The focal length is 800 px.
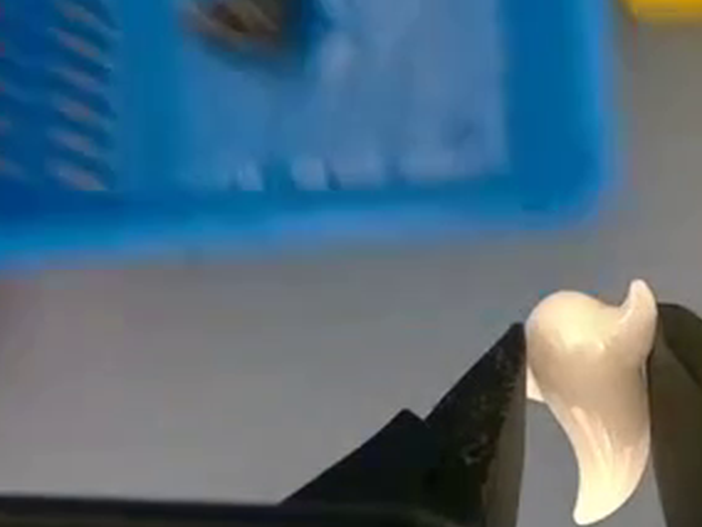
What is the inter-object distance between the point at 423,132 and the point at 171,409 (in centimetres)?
7.9

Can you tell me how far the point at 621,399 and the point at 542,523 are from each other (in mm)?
72

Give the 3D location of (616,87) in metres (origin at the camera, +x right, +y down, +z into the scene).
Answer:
(0.057, -0.038, 0.164)

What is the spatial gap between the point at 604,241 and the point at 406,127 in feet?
0.160

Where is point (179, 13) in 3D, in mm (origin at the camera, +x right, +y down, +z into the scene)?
(-37, -55, 182)

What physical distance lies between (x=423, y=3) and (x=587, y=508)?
112mm

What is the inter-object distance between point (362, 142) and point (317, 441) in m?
0.064

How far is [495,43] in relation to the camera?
169mm

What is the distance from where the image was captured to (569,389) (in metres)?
0.103

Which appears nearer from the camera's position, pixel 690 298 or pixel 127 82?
pixel 690 298

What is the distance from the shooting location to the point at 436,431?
2.80 inches

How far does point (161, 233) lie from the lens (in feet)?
0.405

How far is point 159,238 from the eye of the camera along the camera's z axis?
12.4 cm

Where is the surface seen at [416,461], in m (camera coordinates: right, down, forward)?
(0.005, 0.016, 0.066)

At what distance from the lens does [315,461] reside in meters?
0.174

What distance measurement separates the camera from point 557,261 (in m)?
0.166

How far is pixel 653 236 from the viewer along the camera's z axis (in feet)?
0.531

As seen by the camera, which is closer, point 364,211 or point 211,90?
point 364,211

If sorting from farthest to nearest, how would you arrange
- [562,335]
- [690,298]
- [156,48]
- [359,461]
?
[156,48] > [690,298] > [562,335] > [359,461]

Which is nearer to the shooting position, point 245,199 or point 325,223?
point 325,223

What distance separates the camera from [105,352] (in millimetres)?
183

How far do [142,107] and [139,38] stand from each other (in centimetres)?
1.6

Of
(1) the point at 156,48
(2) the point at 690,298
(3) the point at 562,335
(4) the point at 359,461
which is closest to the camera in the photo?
(4) the point at 359,461
